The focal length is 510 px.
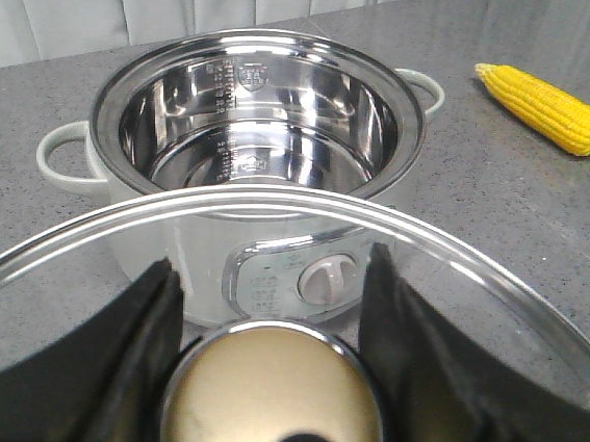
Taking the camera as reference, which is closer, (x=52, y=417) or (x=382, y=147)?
(x=52, y=417)

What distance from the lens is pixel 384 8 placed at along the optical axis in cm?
82.1

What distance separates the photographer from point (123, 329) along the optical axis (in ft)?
0.285

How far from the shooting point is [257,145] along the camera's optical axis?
1.539ft

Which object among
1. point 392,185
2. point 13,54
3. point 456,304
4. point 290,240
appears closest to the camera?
point 290,240

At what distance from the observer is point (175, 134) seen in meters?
0.437

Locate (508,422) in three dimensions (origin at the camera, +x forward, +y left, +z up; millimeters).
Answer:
(67, -27, -25)

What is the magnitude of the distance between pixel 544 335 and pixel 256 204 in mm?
102

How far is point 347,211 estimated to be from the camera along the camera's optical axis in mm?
187

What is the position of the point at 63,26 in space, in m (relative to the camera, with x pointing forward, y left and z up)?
(0.632, 0.293, 0.247)

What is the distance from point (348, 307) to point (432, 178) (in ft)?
0.728

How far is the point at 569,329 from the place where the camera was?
153 millimetres

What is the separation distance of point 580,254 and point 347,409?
0.437 metres

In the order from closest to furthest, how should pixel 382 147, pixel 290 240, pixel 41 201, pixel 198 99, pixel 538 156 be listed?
pixel 290 240 → pixel 382 147 → pixel 198 99 → pixel 41 201 → pixel 538 156

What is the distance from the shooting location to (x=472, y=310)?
40.7 cm

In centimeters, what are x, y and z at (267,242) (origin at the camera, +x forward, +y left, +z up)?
(28.5, 1.5, -1.2)

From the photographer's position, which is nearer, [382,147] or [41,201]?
[382,147]

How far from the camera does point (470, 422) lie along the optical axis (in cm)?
7.3

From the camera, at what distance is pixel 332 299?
0.328 meters

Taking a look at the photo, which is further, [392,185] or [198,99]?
[198,99]

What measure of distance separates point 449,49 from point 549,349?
2.148ft

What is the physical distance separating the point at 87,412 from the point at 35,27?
67.9cm
